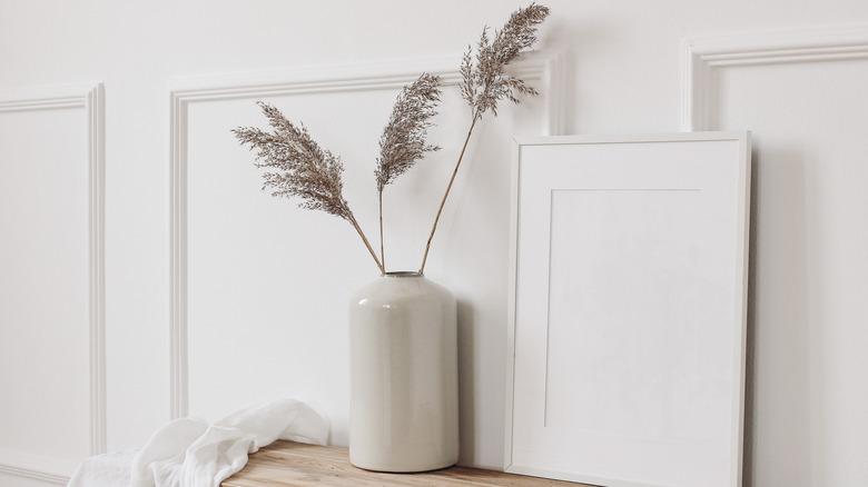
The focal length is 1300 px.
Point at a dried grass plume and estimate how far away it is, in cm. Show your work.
Position in the image: (407, 129)
Edge pixels: (382, 190), (431, 75)
Size in pixels = √((431 − 382)² + (190 − 75)²) = 125 px
Actual size ≈ 18.1 cm
Depth = focal length × actual size ÷ size in pixels = 1300 × 18.1 ÷ 125 = 188.2 cm
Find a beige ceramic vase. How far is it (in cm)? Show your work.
Position in the image: (403, 375)
Edge pixels: (403, 272), (403, 470)
Size in pixels = 470 − 272 = 198 px
Actual size ≈ 28.3 cm
Depth = focal length × actual size ÷ size in pixels = 1300 × 28.3 ÷ 198 = 185.8 cm
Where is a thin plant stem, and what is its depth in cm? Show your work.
Position in the image: (447, 191)
Edge pixels: (418, 272), (477, 111)
Size in pixels = √((477 − 418)² + (272 − 111)²) = 171 px
Actual size ≈ 24.5 cm
Depth = focal length × actual size ÷ size in pixels = 1300 × 24.5 ÷ 171 = 186.3 cm
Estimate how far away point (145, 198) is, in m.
2.190
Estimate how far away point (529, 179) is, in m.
1.843
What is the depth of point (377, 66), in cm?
196.8
